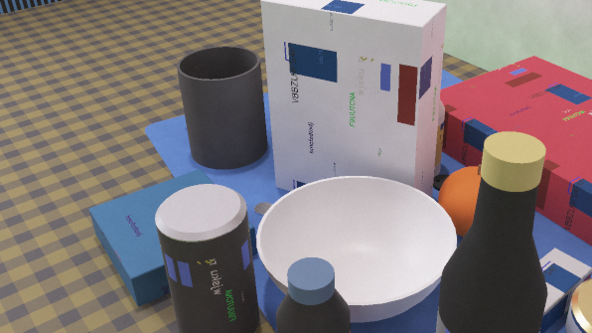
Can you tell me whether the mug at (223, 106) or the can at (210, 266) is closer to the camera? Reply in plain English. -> Comparing the mug at (223, 106) with the can at (210, 266), the nearer to the camera is the can.
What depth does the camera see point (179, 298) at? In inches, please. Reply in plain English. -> Looking through the camera, point (179, 298) is about 19.2 inches away.
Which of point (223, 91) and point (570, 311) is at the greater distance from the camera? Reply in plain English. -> Of point (223, 91) and point (570, 311), the more distant from the viewpoint is point (223, 91).
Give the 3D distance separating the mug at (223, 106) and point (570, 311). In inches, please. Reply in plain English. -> Measured point to point, the mug at (223, 106) and point (570, 311) are 15.4 inches apart.
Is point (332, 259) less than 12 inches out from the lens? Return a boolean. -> False
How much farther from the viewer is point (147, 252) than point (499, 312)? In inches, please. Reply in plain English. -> Along the depth axis, point (147, 252) lies beyond point (499, 312) by 8.9 inches.
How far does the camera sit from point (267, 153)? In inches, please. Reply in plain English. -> Seen from the camera, point (267, 153) lies at a depth of 29.7 inches.
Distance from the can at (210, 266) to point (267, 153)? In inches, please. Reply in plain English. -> As the crow flies, point (267, 153) to the can at (210, 266) is 12.1 inches.
